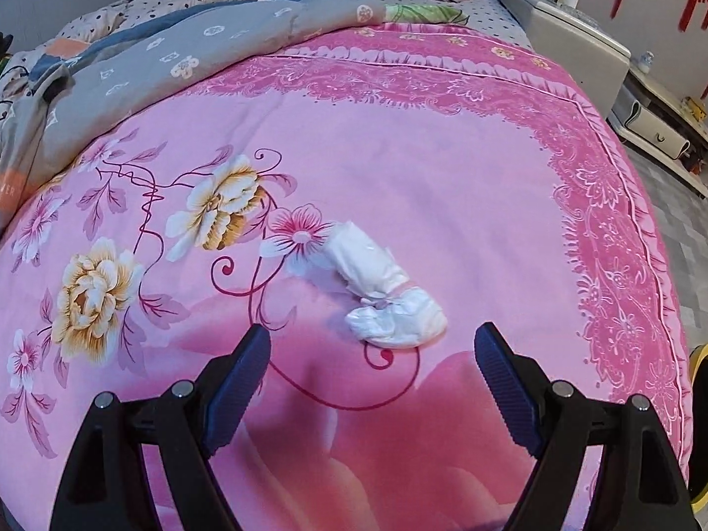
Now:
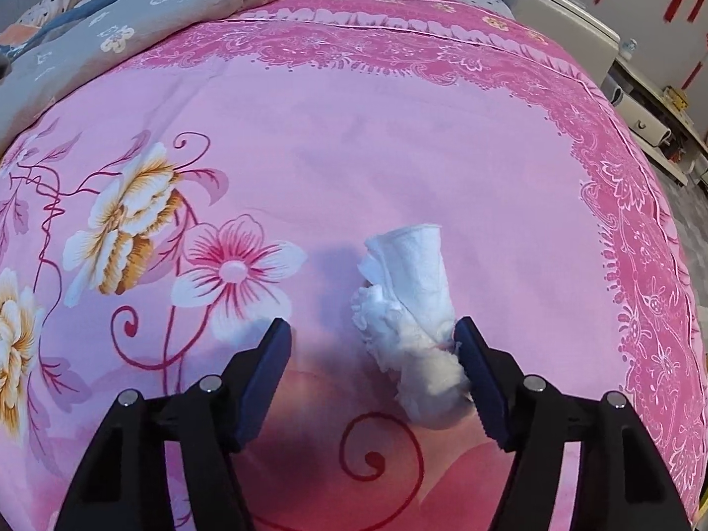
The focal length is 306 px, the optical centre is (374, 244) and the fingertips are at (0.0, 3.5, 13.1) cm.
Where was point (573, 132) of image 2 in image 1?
[554, 147]
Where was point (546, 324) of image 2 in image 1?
[511, 280]
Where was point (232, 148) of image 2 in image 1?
[298, 161]
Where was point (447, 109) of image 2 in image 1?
[449, 133]
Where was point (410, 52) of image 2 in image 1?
[425, 87]
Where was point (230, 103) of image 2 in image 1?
[292, 129]
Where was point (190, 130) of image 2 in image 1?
[265, 147]
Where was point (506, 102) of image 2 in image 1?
[498, 126]
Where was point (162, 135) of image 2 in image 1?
[244, 149]
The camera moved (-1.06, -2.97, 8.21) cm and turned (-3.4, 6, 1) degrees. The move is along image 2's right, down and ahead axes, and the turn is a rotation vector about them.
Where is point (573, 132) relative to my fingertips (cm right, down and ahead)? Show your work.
Match in image 1: (554, 147)
Lens distortion: too large to triangulate
Depth ~ 22.7 cm
Right of the camera ~ 18.7 cm
Down from the camera ~ -10.5 cm
Offset = (right, down, depth) - fingertips = (18.7, -10.5, 22.7) - (0.0, 3.5, 13.1) = (18.7, -14.0, 9.6) cm
Between the fingers? no
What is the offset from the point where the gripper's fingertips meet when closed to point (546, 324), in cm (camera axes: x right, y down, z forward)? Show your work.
Match in image 1: (511, 280)
Lens distortion: too large to triangulate
Depth ~ 13.6 cm
Right of the camera ~ 8.9 cm
Down from the camera ~ 4.1 cm
Offset = (right, down, depth) - fingertips = (8.9, 4.1, 13.6) - (0.0, 3.5, 13.1) = (8.9, 0.6, 0.5) cm
Between the fingers? no
